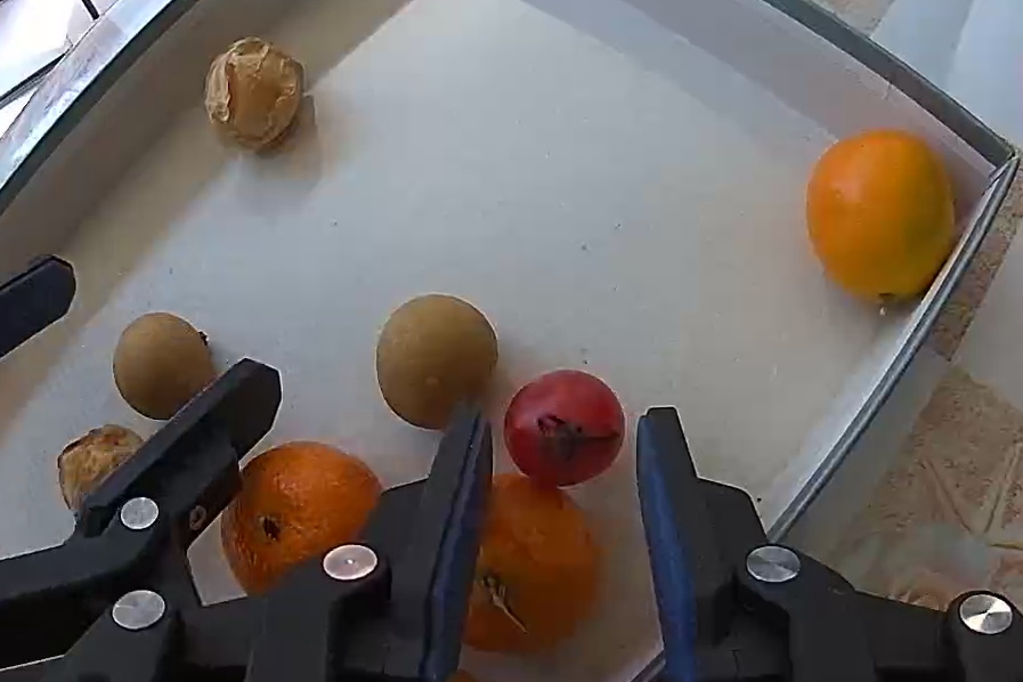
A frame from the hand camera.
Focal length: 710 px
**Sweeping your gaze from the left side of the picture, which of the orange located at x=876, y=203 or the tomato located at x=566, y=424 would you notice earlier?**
the tomato

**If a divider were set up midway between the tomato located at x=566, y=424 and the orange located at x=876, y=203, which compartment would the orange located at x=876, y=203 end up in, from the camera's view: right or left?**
right

